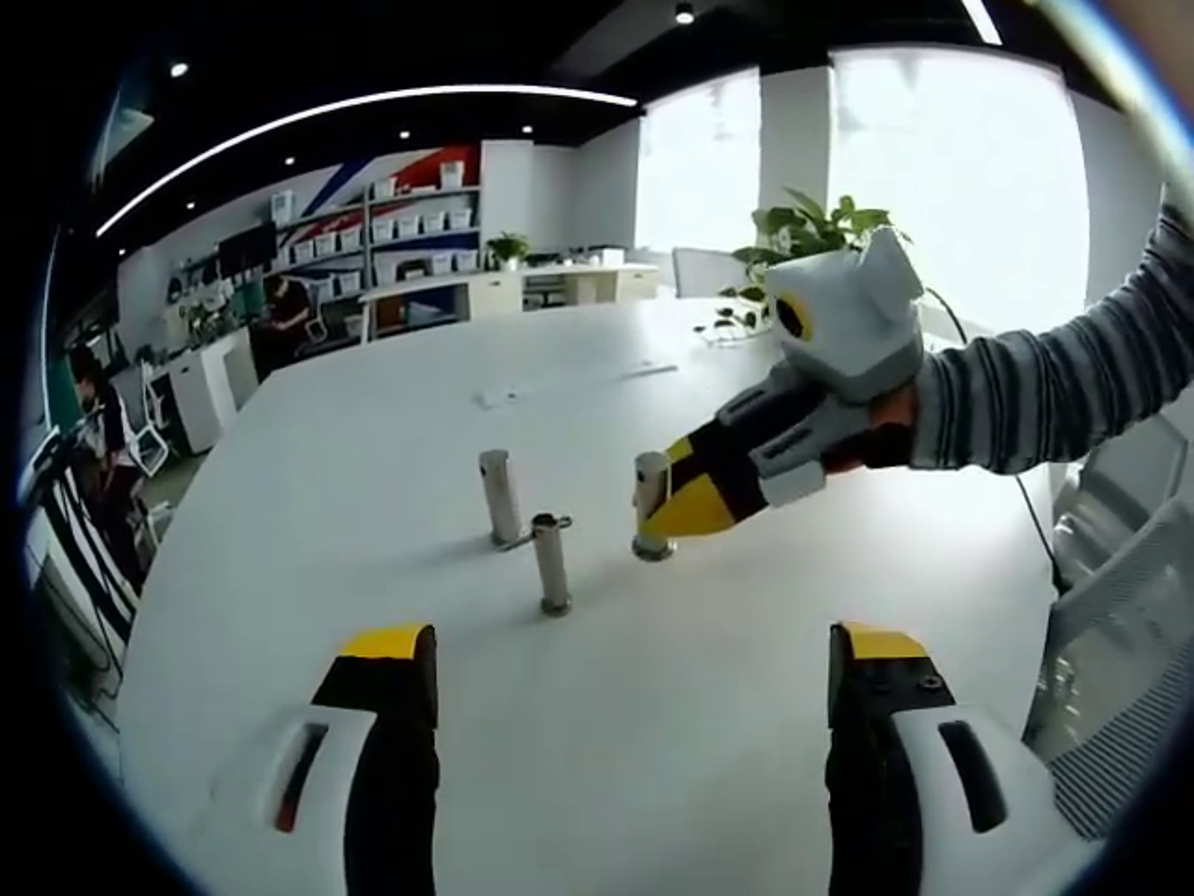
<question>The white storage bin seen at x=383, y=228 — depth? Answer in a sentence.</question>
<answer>The depth at the white storage bin seen at x=383, y=228 is 354.8 cm.</answer>
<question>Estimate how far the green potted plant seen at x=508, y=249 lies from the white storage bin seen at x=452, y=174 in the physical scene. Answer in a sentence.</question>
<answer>Between the white storage bin seen at x=452, y=174 and the green potted plant seen at x=508, y=249, the distance is 234.7 cm.</answer>
